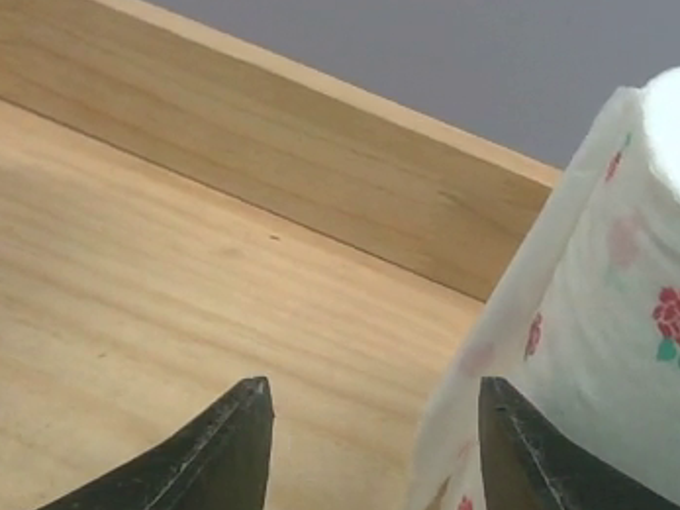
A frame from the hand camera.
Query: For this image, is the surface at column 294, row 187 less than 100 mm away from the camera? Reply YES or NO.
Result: NO
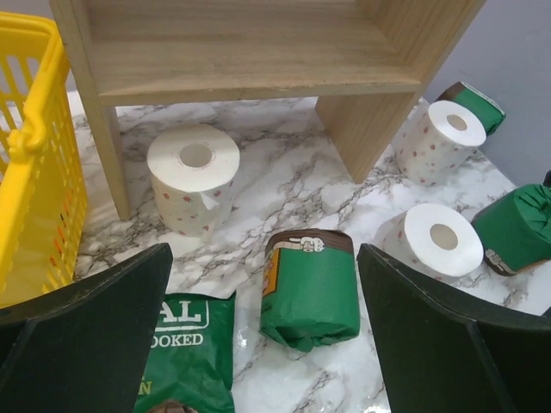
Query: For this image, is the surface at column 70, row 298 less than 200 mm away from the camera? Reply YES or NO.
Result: YES
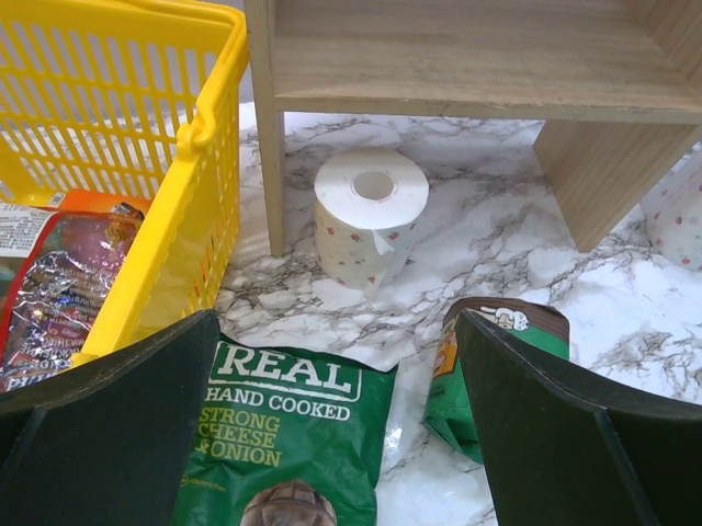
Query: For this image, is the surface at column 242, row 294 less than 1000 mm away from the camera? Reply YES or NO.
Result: YES
